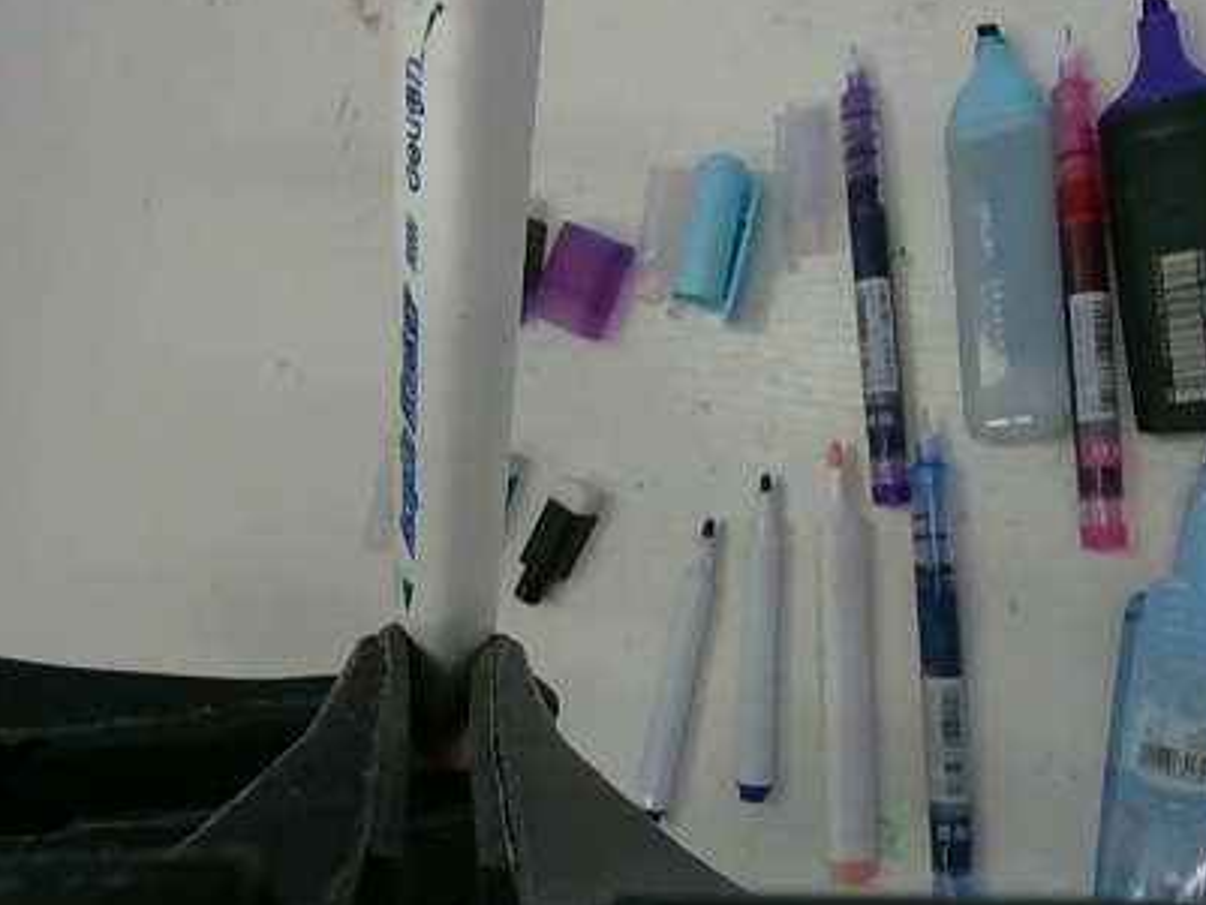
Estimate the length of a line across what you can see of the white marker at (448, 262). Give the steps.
Real span ≈ 1.1 cm
Endpoints: (401, 262), (521, 264)
Span in pixels = sqrt((521 - 401)^2 + (264 - 262)^2) = 120 px
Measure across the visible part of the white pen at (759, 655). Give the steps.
Real span ≈ 8.6 cm
Endpoints: (753, 801), (767, 477)
Span in pixels = sqrt((767 - 753)^2 + (801 - 477)^2) = 324 px
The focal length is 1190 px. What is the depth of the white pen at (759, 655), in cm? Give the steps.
Depth = focal length * real span / span in pixels = 1190 * 8.6 / 324 = 31.6 cm
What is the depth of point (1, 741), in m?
0.144
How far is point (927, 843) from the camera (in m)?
0.289
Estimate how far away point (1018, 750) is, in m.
0.278
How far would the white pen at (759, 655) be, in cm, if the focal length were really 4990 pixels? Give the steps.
Depth = focal length * real span / span in pixels = 4990 * 8.6 / 324 = 132.5 cm
